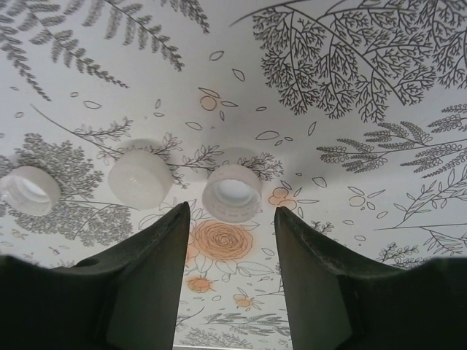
Operator: Determine the physical width of the small white plastic cap located at (140, 176). Report lengths in mm. Format: JSON
Robot: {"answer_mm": 32}
Operator: Planning a pinch grasp on the small white bottle cap located at (232, 189): how wide is it? Report lengths in mm. Format: JSON
Robot: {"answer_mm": 32}
Operator: Let me know the depth of the small white plastic cap located at (140, 176). Report lengths in mm. Format: JSON
Robot: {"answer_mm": 148}
